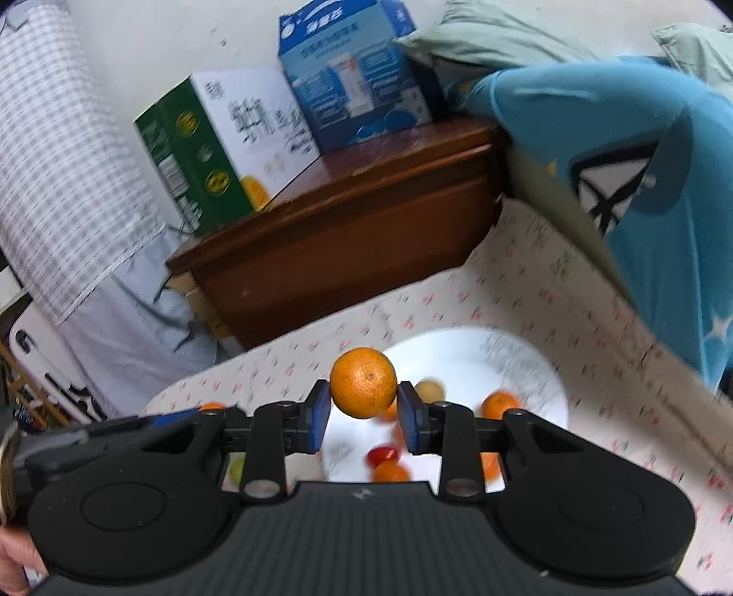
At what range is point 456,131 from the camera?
0.365 m

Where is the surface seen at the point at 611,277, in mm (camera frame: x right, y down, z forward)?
(185, -23, 204)

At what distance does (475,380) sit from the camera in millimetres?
289

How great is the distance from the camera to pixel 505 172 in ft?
1.240

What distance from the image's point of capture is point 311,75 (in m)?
0.516

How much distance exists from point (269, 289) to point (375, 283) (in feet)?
0.497

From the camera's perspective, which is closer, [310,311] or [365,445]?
[365,445]

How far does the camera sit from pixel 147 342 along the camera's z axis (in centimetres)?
60.9

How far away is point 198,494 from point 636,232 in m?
0.236

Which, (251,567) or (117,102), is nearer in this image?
(251,567)

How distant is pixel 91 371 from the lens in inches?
23.25

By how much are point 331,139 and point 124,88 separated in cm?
63.0

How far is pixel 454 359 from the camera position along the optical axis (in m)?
0.316

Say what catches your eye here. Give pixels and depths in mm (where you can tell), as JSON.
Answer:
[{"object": "green fruit", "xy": [236, 469]}, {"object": "red cherry tomato", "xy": [383, 455], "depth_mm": 248}]

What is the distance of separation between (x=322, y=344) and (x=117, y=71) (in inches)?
36.42

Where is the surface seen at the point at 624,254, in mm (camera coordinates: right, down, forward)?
(170, -35, 172)

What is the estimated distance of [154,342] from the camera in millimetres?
614

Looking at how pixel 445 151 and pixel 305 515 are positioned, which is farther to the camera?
pixel 445 151
